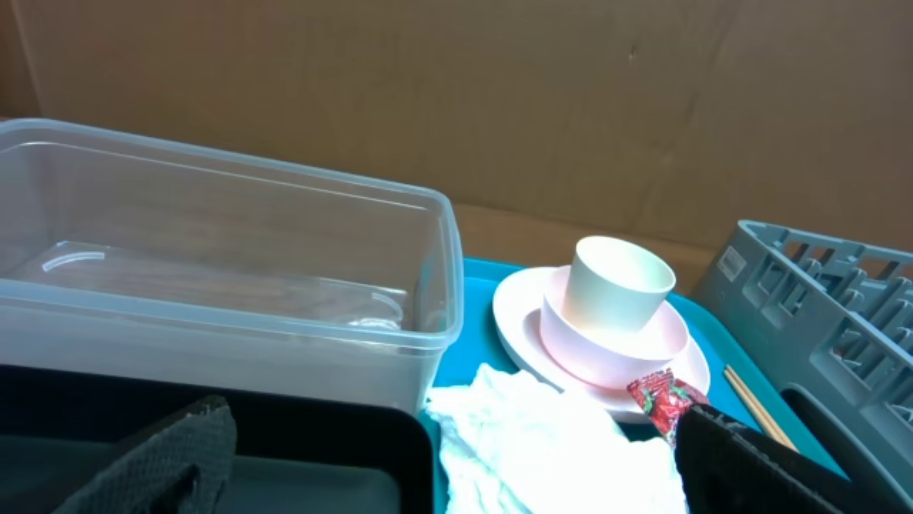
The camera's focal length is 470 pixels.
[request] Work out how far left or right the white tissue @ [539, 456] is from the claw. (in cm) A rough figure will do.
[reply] Right by 5 centimetres.
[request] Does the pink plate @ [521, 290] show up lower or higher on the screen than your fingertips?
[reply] Higher.
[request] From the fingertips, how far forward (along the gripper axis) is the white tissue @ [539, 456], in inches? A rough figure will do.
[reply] 4 inches.
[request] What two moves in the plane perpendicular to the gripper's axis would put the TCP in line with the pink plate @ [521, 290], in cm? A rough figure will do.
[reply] Right by 6 centimetres / down by 15 centimetres.
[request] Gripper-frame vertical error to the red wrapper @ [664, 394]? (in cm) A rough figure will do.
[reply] Down by 13 centimetres.
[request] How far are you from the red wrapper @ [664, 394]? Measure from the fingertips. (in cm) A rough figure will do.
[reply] 24 centimetres.
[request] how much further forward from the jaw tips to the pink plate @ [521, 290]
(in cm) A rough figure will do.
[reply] 31 centimetres.
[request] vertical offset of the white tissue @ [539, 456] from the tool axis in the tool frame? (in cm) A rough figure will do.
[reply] Down by 14 centimetres.
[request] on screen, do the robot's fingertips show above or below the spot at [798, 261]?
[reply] Below.
